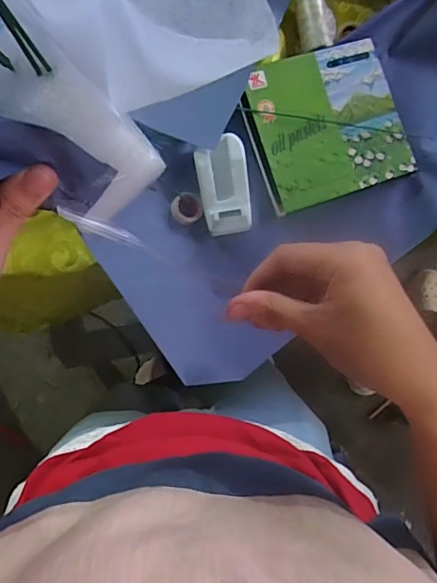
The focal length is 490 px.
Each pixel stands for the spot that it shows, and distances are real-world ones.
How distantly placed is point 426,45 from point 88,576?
2.133ft

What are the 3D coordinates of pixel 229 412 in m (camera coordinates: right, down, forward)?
(0.014, 0.152, 0.609)

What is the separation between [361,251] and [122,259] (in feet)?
0.981

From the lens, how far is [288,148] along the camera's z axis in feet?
1.799

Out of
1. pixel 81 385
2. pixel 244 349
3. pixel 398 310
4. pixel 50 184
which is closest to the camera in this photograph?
pixel 50 184

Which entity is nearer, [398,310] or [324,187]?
[398,310]

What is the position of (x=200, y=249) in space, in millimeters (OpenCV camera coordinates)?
(-20, -47, 544)

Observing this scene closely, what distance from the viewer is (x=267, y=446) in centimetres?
46.3

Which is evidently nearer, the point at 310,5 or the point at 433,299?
the point at 310,5

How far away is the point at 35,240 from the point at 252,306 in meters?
0.353

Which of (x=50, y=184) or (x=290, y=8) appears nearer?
(x=50, y=184)

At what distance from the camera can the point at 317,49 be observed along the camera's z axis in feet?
1.847

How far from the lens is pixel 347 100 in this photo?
564 mm

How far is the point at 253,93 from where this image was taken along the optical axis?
0.541 m

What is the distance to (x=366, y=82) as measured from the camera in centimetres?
56.9

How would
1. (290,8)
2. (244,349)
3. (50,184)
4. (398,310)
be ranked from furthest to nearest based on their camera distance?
(290,8)
(244,349)
(398,310)
(50,184)

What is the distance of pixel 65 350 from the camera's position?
1228 mm

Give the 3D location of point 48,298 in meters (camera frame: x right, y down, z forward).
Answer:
(-0.203, 0.008, 0.578)

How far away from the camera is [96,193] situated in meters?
0.247

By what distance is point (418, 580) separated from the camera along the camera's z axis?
0.742 feet

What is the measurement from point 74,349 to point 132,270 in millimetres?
789

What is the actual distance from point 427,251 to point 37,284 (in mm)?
1100

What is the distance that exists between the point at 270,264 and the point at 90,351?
1.028 m
